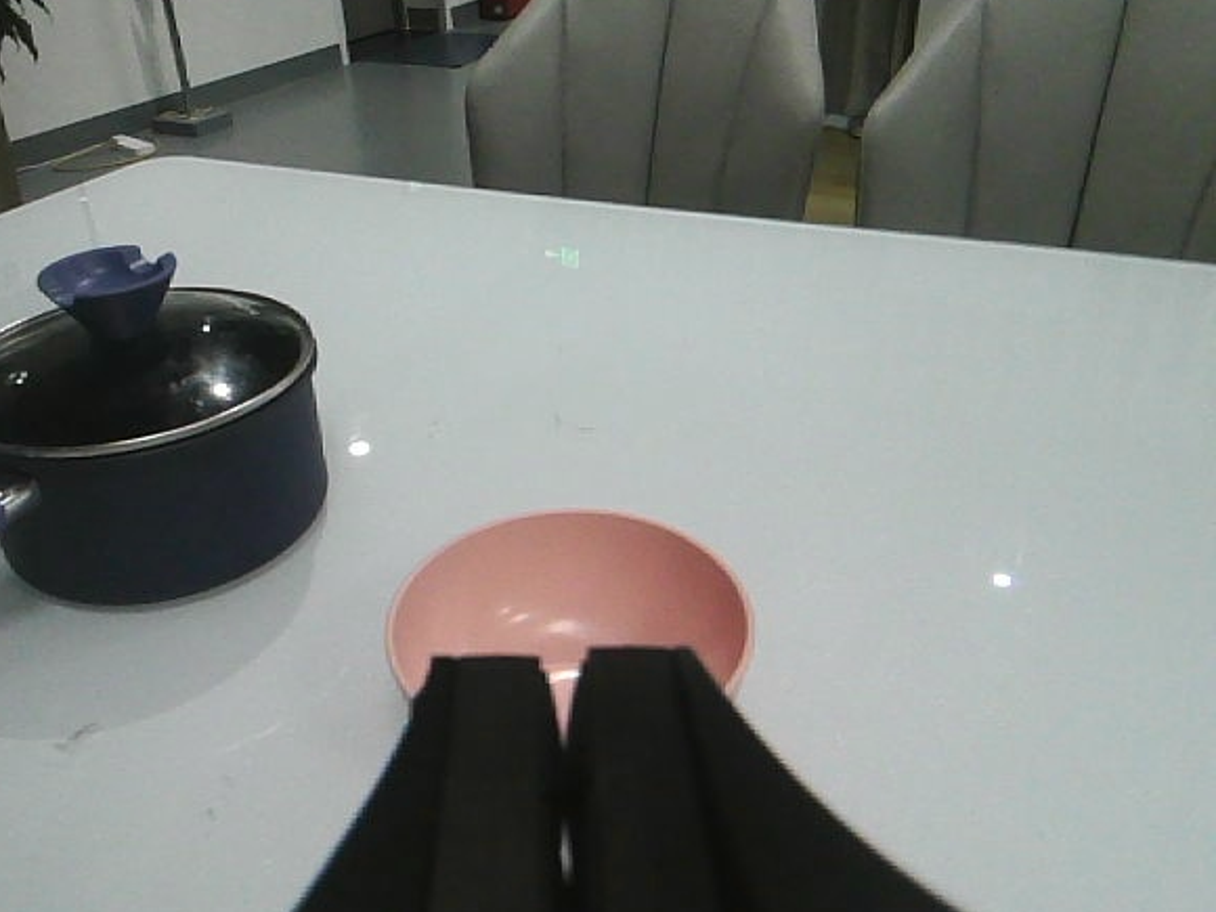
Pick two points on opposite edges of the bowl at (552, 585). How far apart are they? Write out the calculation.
Actual span ~ 13.1 cm
Edges: (389, 646), (738, 585)
Span in pixels = sqrt((738 - 389)**2 + (646 - 585)**2) = 354 px
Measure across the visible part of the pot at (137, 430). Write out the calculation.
Actual span ~ 16.5 cm
Edges: (69, 597), (171, 254)
Span in pixels = sqrt((171 - 69)**2 + (597 - 254)**2) = 358 px
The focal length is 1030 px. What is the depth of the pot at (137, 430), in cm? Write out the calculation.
Distance = focal length * actual span / span in pixels = 1030 * 16.5 / 358 = 47.5 cm
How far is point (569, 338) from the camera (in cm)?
71.7
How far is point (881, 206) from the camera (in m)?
1.195
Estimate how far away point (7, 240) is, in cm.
93.1
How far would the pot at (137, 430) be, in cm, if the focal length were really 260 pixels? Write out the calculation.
Distance = focal length * actual span / span in pixels = 260 * 16.5 / 358 = 12.0 cm
